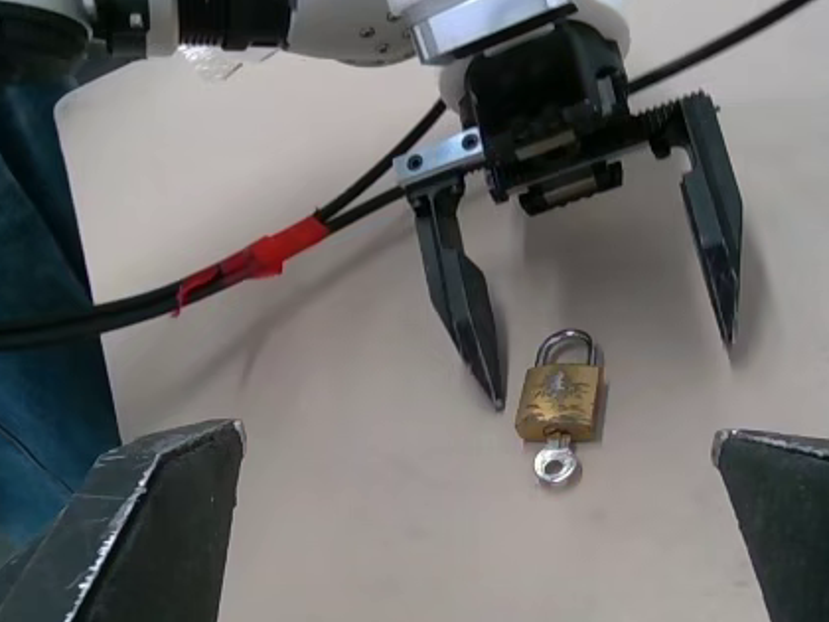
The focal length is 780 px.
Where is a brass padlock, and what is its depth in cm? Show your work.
Position in the image: (557, 415)
Endpoints: (522, 402), (598, 411)
Span in pixels = sqrt((598 - 522)**2 + (411 - 402)**2) = 77 px
Physical span ~ 2.3 cm
Distance = focal length * physical span / span in pixels = 780 * 2.3 / 77 = 23.3 cm
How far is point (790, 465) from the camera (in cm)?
8.5
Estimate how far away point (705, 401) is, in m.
0.227
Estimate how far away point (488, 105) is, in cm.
23.9
